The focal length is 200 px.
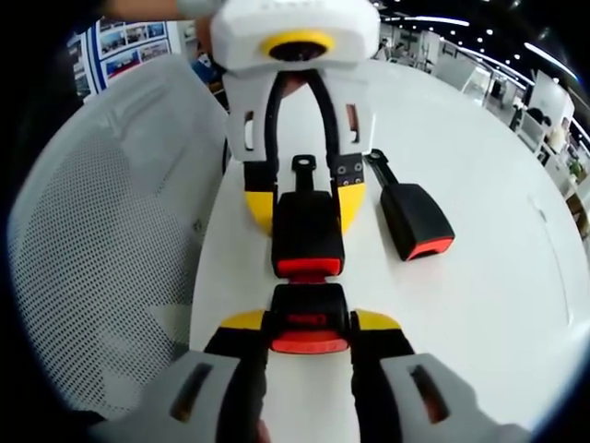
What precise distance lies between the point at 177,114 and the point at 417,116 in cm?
45.0

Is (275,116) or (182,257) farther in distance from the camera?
(182,257)

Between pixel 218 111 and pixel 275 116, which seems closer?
pixel 275 116

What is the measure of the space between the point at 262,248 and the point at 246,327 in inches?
3.41

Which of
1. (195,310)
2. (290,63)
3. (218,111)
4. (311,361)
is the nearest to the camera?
(290,63)

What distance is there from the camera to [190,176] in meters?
0.203

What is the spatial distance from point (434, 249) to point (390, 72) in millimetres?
1033

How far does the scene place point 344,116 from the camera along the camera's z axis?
0.109m

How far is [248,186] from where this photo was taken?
0.135 meters

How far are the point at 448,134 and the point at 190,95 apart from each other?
47.4cm

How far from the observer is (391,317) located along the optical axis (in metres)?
0.124

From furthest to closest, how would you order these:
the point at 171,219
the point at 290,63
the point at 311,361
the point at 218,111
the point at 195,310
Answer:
the point at 218,111 > the point at 171,219 > the point at 195,310 > the point at 311,361 > the point at 290,63

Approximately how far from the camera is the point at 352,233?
0.551 feet

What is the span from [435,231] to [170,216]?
0.248m

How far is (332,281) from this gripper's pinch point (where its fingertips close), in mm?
32

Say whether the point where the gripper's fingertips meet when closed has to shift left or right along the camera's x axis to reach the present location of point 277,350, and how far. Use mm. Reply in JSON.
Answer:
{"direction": "left", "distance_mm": 19}

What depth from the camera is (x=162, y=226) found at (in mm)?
158

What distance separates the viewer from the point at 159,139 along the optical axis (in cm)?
15.5

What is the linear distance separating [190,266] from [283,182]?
0.452 feet

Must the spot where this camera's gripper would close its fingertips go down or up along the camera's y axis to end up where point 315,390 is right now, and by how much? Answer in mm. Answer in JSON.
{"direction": "down", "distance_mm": 52}

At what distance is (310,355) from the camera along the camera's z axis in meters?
0.113

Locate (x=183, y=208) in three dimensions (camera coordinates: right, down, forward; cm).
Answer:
(-13.3, -1.9, 18.9)

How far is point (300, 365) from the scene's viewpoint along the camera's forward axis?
0.109 m

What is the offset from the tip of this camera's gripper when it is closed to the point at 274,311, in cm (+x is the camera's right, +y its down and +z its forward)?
(-2.1, -0.8, -1.5)

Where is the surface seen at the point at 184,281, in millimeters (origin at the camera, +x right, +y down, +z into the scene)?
(-120, 58, 167)

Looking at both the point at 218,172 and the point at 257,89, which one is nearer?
the point at 257,89

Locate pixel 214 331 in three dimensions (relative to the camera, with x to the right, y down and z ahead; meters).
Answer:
(-0.068, 0.083, 0.123)
